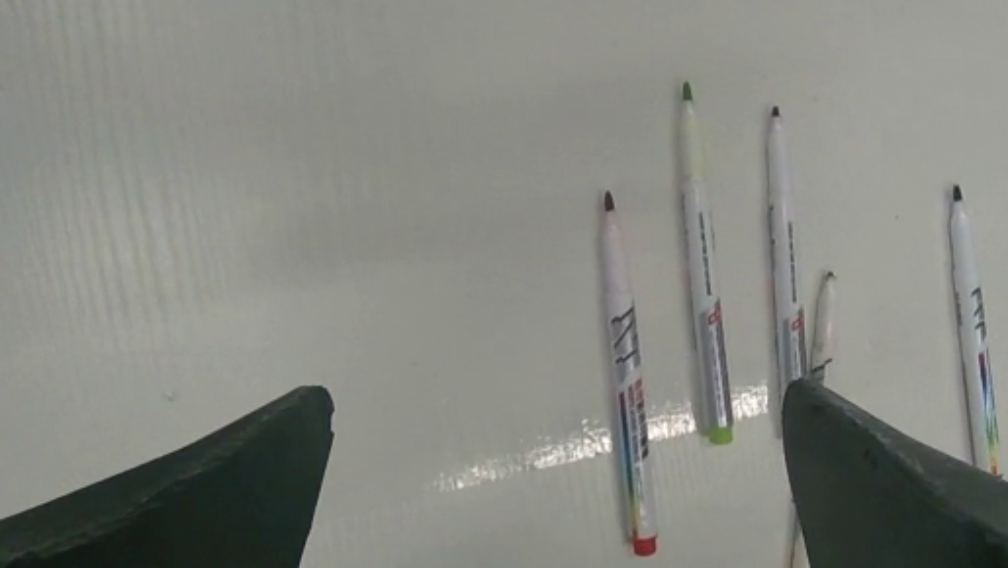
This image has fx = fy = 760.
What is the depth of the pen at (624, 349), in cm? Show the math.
Physical size ≈ 13.6 cm
Opposite edges: (610, 192), (643, 555)
Size in pixels = √((643 - 610)² + (555 - 192)²) = 364 px
Distance = focal length · physical size / size in pixels = 760 · 13.6 / 364 = 28.4 cm
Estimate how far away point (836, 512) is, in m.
0.12
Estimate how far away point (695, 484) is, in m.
0.29
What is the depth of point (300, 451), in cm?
13.1
